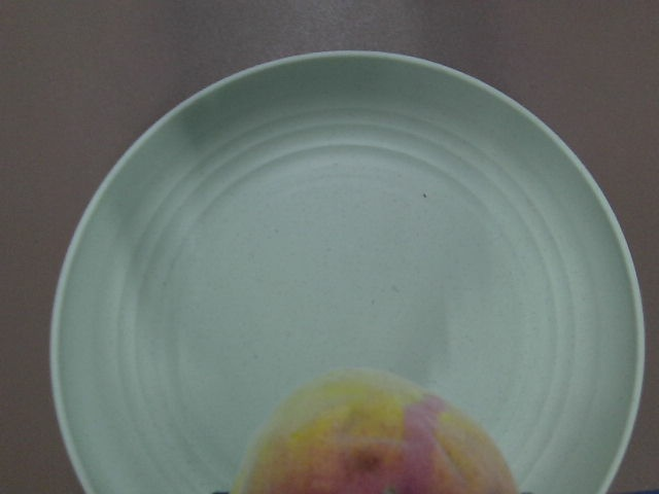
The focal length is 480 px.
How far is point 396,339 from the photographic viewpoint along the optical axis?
20.5 cm

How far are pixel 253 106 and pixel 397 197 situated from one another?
0.072 metres

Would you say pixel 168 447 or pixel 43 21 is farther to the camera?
pixel 43 21

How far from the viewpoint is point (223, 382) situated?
0.203 meters

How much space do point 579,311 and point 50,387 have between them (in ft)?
0.770

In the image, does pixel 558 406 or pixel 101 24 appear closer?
pixel 558 406

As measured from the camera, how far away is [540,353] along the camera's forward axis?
203 mm

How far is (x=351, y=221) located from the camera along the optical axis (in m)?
0.207

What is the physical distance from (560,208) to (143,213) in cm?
17.3

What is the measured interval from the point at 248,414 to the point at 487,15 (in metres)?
0.208

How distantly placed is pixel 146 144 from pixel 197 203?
3.0 centimetres

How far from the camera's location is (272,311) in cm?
20.6

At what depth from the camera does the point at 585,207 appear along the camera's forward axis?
0.198m

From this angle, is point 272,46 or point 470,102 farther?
point 272,46

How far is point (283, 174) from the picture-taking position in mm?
204

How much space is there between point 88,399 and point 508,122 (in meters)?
0.201

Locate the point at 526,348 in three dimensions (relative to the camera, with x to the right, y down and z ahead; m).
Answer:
(0.084, 0.044, 0.204)

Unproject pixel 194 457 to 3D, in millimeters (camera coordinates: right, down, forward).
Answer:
(-56, 87, 195)

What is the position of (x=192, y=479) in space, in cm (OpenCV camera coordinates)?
(-5.6, 9.5, 19.3)

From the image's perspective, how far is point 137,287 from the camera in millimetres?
193

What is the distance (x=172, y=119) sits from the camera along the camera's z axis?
0.599 ft
